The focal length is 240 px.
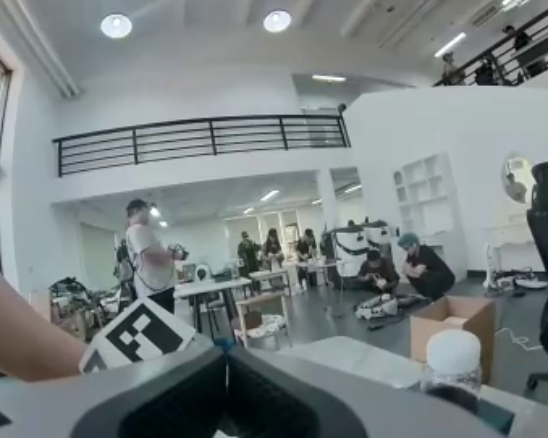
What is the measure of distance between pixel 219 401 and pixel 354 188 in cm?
579.2

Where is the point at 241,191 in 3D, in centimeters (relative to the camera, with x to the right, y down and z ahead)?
(-66.3, -57.7, 503.1)

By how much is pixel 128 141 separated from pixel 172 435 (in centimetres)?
468.5

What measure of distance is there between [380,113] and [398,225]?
1.974 metres

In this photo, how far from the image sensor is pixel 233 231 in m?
5.397

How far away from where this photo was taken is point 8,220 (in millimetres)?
2151

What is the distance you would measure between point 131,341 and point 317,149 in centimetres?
509.8

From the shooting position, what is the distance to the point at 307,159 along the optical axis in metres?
4.840

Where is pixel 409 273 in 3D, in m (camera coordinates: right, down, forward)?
(1.614, 0.627, 2.731)

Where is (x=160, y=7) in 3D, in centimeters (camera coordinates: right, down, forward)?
(-183.8, -381.3, 326.5)

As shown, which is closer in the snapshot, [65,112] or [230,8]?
[65,112]

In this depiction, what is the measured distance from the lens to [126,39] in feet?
11.899

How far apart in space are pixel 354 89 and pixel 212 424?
21.345 feet

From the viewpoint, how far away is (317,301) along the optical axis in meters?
3.822

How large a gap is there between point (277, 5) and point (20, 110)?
499.0 centimetres

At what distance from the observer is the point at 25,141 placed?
2.484 meters

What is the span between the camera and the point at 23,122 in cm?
241.3

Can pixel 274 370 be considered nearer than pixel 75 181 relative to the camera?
Yes

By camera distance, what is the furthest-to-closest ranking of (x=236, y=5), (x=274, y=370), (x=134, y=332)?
1. (x=236, y=5)
2. (x=134, y=332)
3. (x=274, y=370)

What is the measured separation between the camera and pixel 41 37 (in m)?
2.172

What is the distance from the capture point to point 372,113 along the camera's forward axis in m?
4.297

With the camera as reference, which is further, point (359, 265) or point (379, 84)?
point (379, 84)

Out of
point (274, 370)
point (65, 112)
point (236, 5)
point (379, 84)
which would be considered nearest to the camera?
point (274, 370)
